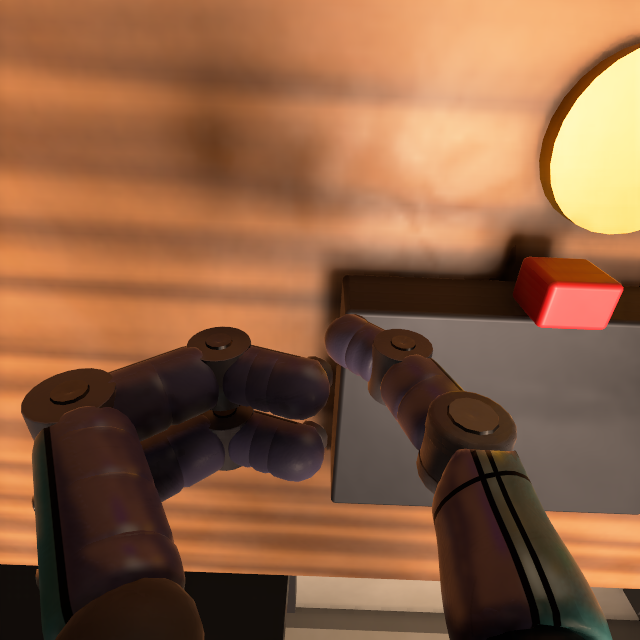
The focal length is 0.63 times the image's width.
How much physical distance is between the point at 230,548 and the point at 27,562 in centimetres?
13.7

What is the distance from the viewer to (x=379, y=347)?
82 millimetres

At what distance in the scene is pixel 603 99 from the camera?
12.0cm

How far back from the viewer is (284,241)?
15.3 centimetres

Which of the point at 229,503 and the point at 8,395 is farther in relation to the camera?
the point at 229,503

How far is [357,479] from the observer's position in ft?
0.574

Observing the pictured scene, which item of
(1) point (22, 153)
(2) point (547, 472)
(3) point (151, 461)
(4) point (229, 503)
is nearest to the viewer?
(3) point (151, 461)

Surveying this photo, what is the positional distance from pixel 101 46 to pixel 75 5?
1.1cm

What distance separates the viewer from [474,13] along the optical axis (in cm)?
11.7

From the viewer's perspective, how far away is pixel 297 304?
16.6 centimetres

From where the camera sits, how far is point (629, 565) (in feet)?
0.843

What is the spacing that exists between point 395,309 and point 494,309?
34 millimetres

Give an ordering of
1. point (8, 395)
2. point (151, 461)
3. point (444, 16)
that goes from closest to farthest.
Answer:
point (151, 461) < point (444, 16) < point (8, 395)

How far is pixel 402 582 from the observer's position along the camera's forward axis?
165.3 centimetres

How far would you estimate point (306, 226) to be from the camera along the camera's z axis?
14.9cm

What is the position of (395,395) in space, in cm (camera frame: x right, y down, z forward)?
(1.4, 1.4, 7.5)

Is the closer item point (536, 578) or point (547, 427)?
point (536, 578)

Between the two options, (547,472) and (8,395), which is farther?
(8,395)

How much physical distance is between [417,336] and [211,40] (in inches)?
4.21

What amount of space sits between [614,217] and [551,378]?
5.8 centimetres

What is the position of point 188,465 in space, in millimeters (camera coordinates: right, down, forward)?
(-22, 25, 69)

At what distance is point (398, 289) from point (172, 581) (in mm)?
122

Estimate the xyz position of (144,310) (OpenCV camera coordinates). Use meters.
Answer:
(-0.072, -0.004, 0.169)
